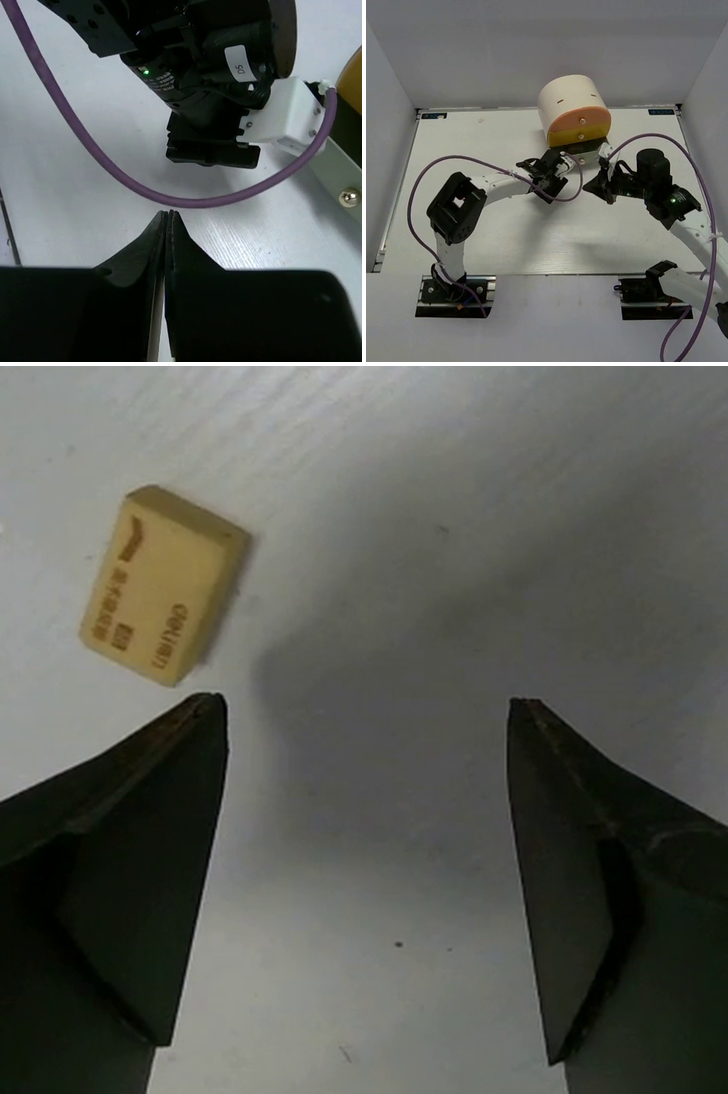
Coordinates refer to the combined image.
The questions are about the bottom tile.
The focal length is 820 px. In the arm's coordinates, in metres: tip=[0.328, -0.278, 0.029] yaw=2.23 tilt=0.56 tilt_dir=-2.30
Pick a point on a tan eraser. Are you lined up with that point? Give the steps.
Tan eraser: at (162, 584)
Going straight down, the gripper lands at: (375, 680)
Gap right in the image ~ -0.038 m
Gap up in the image ~ 0.023 m
Image right, in the arm's axes = (cos(yaw), sin(yaw)) = (cos(2.23), sin(2.23)) = (-0.612, 0.790)
Image up, in the arm's axes = (-sin(yaw), cos(yaw)) = (-0.790, -0.612)
Move = gap right * image right + gap up * image up = -0.038 * (-0.612, 0.790) + 0.023 * (-0.790, -0.612) = (0.005, -0.044) m
Target = tip + move = (0.328, -0.278) + (0.005, -0.044) = (0.333, -0.322) m
Distance to move = sqrt(0.005**2 + (-0.044)**2) = 0.044 m
Lined up (within 0.02 m)? 0.044 >= 0.02, so no
